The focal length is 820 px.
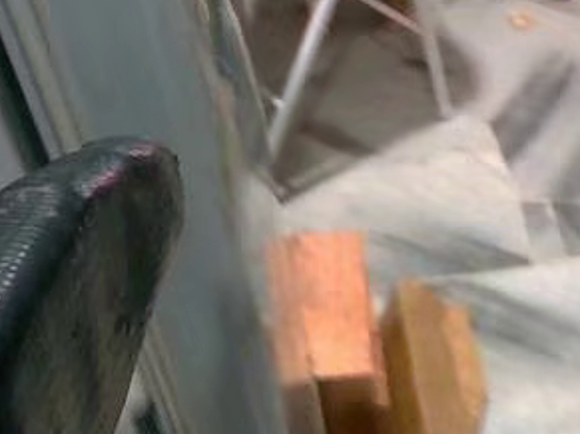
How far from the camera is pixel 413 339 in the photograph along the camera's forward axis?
3.071 ft

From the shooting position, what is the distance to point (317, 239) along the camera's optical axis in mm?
913

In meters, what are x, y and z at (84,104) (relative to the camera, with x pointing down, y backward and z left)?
(-0.022, -0.159, 0.039)

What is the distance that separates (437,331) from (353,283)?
16.4cm

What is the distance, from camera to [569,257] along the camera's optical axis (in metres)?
1.089

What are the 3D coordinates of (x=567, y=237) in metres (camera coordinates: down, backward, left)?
(0.030, -1.117, -0.389)

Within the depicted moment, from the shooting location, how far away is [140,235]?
9.4 centimetres

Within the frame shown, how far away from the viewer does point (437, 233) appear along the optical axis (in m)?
1.146

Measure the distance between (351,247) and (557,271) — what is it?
1.104 feet

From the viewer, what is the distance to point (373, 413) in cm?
82.2

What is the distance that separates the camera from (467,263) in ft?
3.606

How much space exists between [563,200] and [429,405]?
1.468 feet

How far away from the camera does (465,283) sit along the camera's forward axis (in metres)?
1.073

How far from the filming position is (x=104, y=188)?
8.4 centimetres

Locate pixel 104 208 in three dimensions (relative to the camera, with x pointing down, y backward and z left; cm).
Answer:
(-0.1, -8.3, 1.8)
